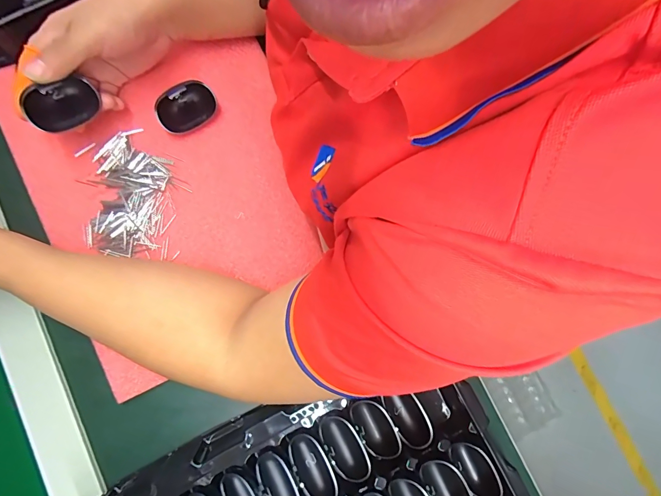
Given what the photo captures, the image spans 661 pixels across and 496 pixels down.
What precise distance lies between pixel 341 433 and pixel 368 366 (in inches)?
6.66

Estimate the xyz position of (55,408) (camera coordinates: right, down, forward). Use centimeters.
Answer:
(-24.6, 14.4, 32.4)

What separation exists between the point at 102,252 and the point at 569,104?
0.371 m

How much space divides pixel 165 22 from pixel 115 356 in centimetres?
30.5

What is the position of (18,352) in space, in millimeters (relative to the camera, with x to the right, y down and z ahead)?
(-282, 95, 331)

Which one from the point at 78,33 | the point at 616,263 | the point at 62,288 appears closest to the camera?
the point at 616,263

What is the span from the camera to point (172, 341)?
0.883 feet

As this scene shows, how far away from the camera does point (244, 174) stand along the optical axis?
0.375 metres

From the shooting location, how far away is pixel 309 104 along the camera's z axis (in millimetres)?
273

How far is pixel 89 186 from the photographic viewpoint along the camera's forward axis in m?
0.361

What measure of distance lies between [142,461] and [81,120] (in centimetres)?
30.9

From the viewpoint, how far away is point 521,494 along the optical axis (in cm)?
29.5

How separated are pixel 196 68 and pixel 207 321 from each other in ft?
0.900

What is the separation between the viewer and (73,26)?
0.316 m

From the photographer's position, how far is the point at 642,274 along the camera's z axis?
10.7cm

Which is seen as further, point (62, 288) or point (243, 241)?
point (243, 241)

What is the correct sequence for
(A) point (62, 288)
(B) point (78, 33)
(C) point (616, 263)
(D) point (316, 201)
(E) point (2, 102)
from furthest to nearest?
(E) point (2, 102) → (B) point (78, 33) → (A) point (62, 288) → (D) point (316, 201) → (C) point (616, 263)

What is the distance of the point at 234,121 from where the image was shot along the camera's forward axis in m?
0.387

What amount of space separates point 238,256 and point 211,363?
0.118 meters

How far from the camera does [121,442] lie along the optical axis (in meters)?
0.318

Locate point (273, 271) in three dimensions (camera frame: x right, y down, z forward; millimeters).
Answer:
(-54, 24, 354)

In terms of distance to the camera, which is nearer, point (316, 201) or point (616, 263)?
point (616, 263)
